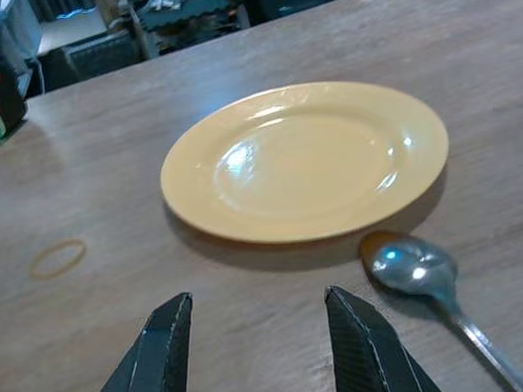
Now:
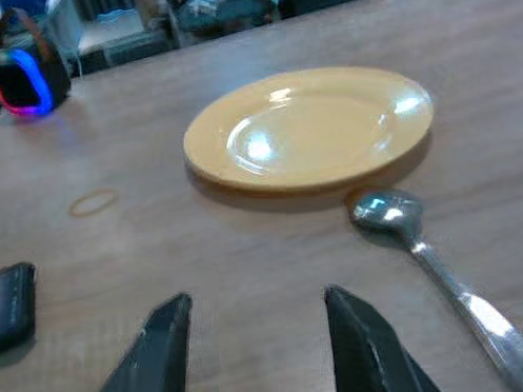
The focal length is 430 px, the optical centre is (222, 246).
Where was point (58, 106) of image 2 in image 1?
[13, 133]
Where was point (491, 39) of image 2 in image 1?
[489, 44]
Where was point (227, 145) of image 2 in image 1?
[211, 184]
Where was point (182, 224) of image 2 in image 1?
[166, 289]
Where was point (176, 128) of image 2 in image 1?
[149, 158]
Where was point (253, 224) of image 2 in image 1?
[251, 289]
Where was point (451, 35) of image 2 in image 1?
[443, 39]
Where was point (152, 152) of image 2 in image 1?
[123, 190]
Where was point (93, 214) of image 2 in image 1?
[58, 275]
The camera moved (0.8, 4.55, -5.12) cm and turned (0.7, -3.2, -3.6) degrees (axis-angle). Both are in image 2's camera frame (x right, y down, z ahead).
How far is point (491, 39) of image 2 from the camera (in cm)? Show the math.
Match in image 1: (489, 44)
Lens distortion: small
Corrected for the turn = (489, 44) rotated by (-0.7, 3.2, 3.6) degrees = (534, 61)
Parallax in x = 534 - 491 = 43 px
Pixels from centre = 534 - 222 = 312 px
Depth = (focal length × move right - pixels from centre × move ahead) / parallax = (430 × 0.8 - 312 × (-5.12)) / 43 = (344 - (-1597.44)) / 43 = 1941.44 / 43 = 45.1 cm
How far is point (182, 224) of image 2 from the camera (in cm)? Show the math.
Match in image 1: (166, 289)
Lens distortion: small
Corrected for the turn = (166, 289) rotated by (-0.7, 3.2, 3.6) degrees = (187, 291)
Parallax in y = 291 - 224 = 67 px
Pixels from centre = 291 - 246 = 45 px
Depth = (focal length × move down - pixels from centre × move ahead) / parallax = (430 × 4.55 - 45 × (-5.12)) / 67 = (1956.5 - (-230.4)) / 67 = 2186.9 / 67 = 32.6 cm
